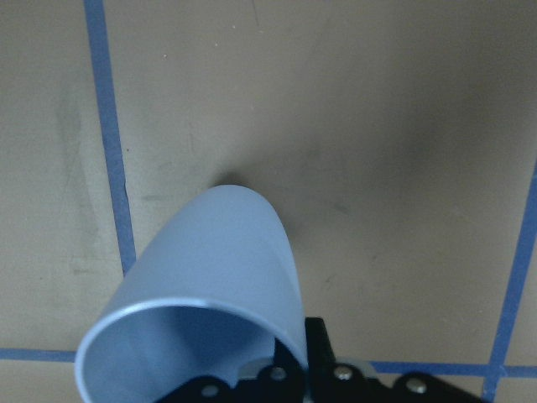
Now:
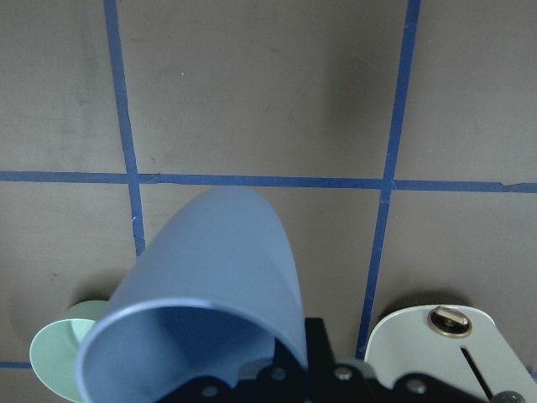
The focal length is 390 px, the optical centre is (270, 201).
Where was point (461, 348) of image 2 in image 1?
out of view
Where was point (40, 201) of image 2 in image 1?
[28, 381]
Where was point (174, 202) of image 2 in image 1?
hidden
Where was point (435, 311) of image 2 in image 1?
out of view
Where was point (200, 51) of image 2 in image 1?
hidden
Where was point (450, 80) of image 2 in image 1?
out of view
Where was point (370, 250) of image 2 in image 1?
out of view
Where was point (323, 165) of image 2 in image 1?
[405, 348]
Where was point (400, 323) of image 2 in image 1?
out of view
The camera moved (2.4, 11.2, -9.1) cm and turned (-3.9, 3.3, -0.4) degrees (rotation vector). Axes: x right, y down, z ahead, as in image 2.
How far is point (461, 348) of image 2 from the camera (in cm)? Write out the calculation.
Match in image 1: out of view, so can't triangulate
Depth ≈ 34.7 cm
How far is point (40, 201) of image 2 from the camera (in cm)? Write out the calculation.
Match in image 1: (28, 381)
Lens distortion: small
With the camera's turn undone = (28, 381) rotated by (3.9, -3.3, 0.4) degrees = (2, 354)
Disparity in y = 354 - 201 = 153 px
Pixels from centre = 354 - 201 = 153 px
Depth = (focal length * move down - pixels from centre * move ahead) / disparity = (390 * 11.2 - 153 * (-9.1)) / 153 = (4368 - (-1392.3)) / 153 = 5760.3 / 153 = 37.6 cm
